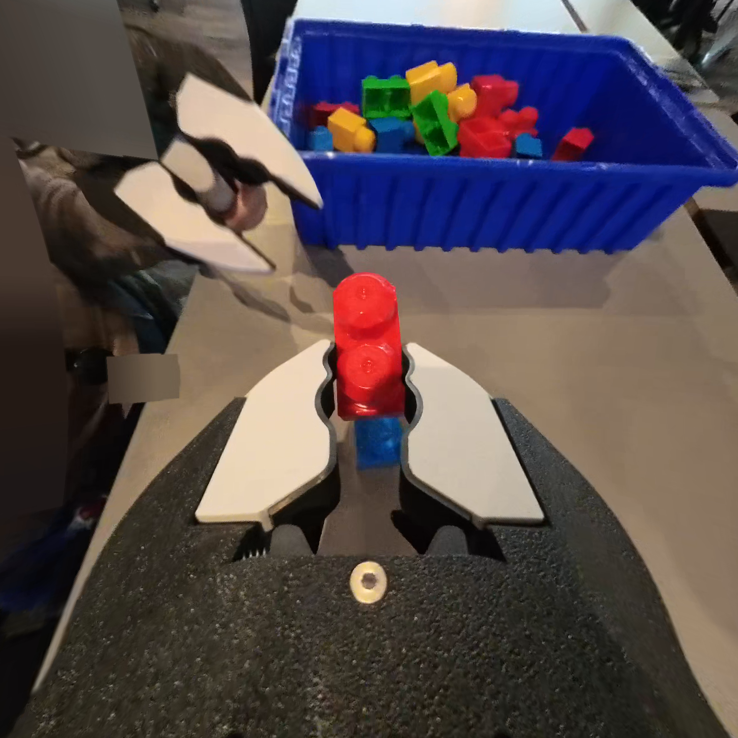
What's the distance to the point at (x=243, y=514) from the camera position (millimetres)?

The depth is 62 mm.

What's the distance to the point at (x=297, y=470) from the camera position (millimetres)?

About 71 mm.

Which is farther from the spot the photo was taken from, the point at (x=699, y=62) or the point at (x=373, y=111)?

It's the point at (x=699, y=62).

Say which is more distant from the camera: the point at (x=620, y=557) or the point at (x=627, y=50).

The point at (x=627, y=50) is the farther one.

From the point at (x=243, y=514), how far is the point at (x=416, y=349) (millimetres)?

approx 79 mm

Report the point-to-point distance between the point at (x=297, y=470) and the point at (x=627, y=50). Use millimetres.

Close to 612 mm.

